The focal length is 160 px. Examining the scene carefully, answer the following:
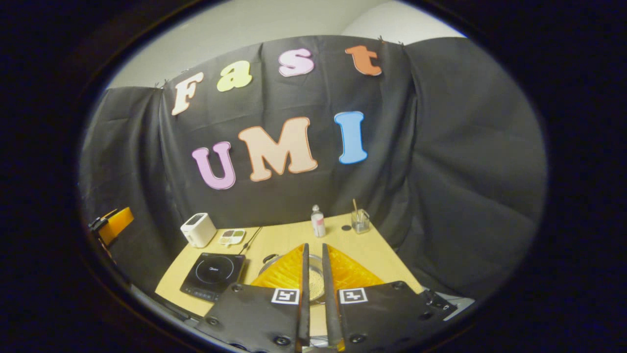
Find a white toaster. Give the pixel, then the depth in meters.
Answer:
(198, 229), 0.673 meters

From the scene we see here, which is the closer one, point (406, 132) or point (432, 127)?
point (432, 127)

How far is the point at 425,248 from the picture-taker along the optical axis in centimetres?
75.1

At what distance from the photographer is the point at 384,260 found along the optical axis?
51.5 cm

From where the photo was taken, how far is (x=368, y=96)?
69.6cm

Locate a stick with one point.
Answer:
(355, 207)

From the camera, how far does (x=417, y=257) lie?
0.816 m

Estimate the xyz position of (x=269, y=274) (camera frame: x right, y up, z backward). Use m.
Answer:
(-0.033, -0.077, -0.092)

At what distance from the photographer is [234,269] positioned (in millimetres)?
474

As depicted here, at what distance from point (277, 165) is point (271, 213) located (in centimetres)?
31.6

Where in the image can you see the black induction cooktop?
[213,274]

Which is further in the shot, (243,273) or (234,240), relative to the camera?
(234,240)

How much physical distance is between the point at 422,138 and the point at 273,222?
41.25 inches

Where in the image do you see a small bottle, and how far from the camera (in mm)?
(318, 221), 717 mm

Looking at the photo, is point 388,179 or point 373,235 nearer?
point 373,235

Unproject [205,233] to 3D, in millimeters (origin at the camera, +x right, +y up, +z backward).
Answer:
(-654, -361, -726)

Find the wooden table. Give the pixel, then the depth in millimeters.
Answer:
[289, 240], 749 millimeters

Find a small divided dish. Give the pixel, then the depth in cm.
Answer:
[231,237], 78.2 cm

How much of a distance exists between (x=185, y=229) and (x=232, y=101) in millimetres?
845

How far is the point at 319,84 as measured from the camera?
665 mm

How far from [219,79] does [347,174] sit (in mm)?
994

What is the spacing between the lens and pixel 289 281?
0.085m

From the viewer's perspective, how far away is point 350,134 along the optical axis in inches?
29.95
